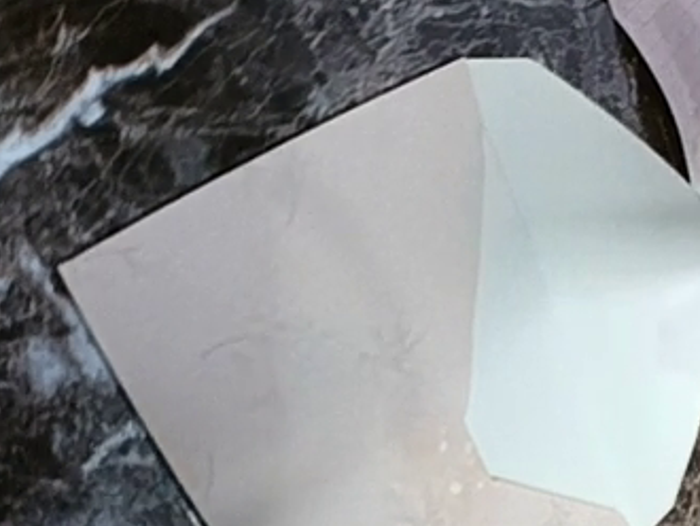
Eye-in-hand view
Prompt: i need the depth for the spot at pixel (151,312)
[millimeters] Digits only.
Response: 118

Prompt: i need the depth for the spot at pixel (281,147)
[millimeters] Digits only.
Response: 137

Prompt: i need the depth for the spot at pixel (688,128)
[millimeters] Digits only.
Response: 247

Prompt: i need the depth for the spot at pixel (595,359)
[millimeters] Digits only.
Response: 200

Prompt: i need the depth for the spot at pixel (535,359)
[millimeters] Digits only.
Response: 182

